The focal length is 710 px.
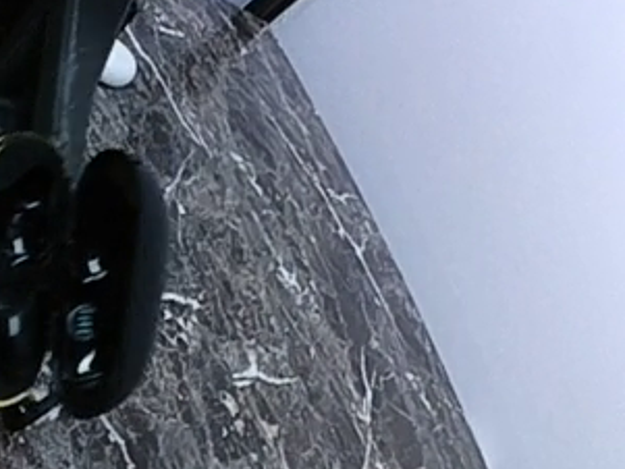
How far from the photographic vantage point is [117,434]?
0.322 meters

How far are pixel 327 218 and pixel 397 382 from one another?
17.0 cm

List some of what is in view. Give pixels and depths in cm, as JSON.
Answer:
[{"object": "case", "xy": [28, 281], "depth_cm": 12.5}]

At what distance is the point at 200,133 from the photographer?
0.564 m

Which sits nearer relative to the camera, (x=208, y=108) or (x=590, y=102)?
(x=208, y=108)

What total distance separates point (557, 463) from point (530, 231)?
239 mm

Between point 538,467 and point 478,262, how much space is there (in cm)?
22.4

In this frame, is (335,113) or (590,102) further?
(335,113)

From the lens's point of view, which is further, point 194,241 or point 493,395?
point 493,395

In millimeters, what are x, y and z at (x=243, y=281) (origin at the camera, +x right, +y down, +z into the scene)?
(-48, 33, 495)

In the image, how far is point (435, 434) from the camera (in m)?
0.619

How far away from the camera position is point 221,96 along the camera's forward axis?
0.643 meters

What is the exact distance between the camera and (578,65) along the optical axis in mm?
722

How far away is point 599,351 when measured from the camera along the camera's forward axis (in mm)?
677

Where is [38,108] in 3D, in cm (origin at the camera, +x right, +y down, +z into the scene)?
(-5.8, -2.8, 14.4)

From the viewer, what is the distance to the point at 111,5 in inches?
6.33

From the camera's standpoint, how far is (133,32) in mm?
577

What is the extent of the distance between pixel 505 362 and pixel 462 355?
0.161 feet
